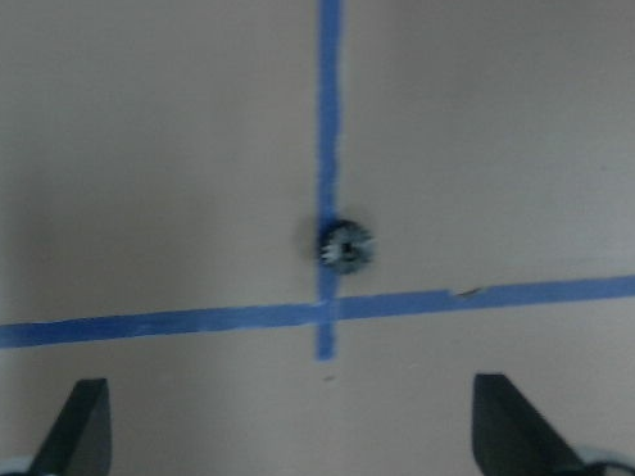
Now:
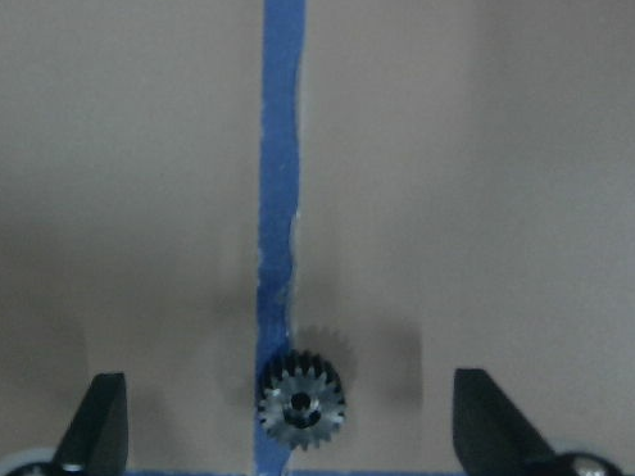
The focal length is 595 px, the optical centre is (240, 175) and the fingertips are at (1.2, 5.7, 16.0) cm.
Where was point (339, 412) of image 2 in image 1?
[369, 253]
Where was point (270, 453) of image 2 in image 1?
[327, 287]
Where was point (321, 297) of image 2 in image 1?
[356, 185]
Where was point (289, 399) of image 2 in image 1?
[340, 246]
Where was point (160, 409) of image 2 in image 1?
[257, 264]
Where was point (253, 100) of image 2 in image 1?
[310, 68]
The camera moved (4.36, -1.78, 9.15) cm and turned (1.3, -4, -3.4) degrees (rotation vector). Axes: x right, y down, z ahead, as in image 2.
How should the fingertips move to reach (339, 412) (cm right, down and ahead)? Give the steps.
Same point in image 1: (369, 253)
Lens distortion: small
Without the rotation = (369, 253) rotated by (-1.3, 4, 3.4) degrees = (408, 277)
Disparity in y = 277 - 412 = -135 px
Pixels from centre = 277 - 175 = 102 px
Depth = (focal length * move down - pixels from centre * move ahead) / disparity = (595 * (-1.78) - 102 * 9.15) / (-135) = (-1059.1 - 933.3) / (-135) = -1992.4 / (-135) = 14.8 cm
Right of the camera = (x - centre x) * depth / focal length = (339 - 240) * 14.8 / 595 = 2.5 cm
Down from the camera = (y - centre y) * depth / focal length = (412 - 175) * 14.8 / 595 = 5.9 cm
Offset = (right, down, depth) - fingertips = (2.5, 5.9, 14.8) - (1.2, 5.7, 16.0) = (1.3, 0.2, -1.2) cm
Between the fingers? yes
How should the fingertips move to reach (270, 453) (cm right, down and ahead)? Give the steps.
Same point in image 1: (327, 287)
Lens distortion: small
Without the rotation = (327, 287) rotated by (-1.3, 4, 3.4) degrees = (363, 309)
Disparity in y = 309 - 453 = -144 px
Pixels from centre = 309 - 175 = 134 px
Depth = (focal length * move down - pixels from centre * move ahead) / disparity = (595 * (-1.78) - 134 * 9.15) / (-144) = (-1059.1 - 1226.1) / (-144) = -2285.2 / (-144) = 15.9 cm
Right of the camera = (x - centre x) * depth / focal length = (270 - 240) * 15.9 / 595 = 0.8 cm
Down from the camera = (y - centre y) * depth / focal length = (453 - 175) * 15.9 / 595 = 7.4 cm
Offset = (right, down, depth) - fingertips = (0.8, 7.4, 15.9) - (1.2, 5.7, 16.0) = (-0.4, 1.7, -0.1) cm
Between the fingers? maybe
